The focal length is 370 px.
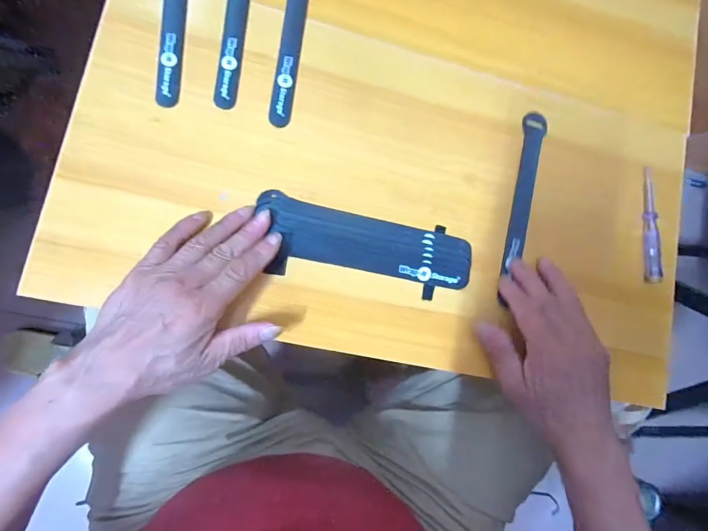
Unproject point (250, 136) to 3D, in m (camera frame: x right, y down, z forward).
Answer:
(-0.093, -0.117, 0.331)

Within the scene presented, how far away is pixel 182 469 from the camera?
35.4 centimetres

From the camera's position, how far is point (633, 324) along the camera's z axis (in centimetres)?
38.2

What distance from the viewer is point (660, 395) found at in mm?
373

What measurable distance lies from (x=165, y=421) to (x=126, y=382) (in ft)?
0.377

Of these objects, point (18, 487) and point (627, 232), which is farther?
point (627, 232)

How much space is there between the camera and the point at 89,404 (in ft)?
0.823

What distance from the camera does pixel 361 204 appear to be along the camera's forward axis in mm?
347

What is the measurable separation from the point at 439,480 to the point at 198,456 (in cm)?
25.5

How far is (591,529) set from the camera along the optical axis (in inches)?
11.91

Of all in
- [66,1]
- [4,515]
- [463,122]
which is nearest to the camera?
[4,515]

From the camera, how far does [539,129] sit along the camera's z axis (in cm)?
37.4

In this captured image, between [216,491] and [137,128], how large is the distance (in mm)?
320

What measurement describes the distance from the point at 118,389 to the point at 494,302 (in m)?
0.314

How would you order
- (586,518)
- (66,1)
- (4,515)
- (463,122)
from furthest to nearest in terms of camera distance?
(66,1) > (463,122) > (586,518) > (4,515)

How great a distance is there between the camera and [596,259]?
0.404 meters

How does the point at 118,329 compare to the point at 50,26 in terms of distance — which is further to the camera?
the point at 50,26

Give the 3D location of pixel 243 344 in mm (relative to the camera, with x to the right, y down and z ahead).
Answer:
(-86, 61, 284)

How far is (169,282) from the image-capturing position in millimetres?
272

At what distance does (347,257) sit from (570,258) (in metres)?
0.267

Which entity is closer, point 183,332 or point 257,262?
point 183,332

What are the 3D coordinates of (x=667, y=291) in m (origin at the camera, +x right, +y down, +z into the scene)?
(0.317, 0.026, 0.372)

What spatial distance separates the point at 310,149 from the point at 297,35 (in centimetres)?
10.9
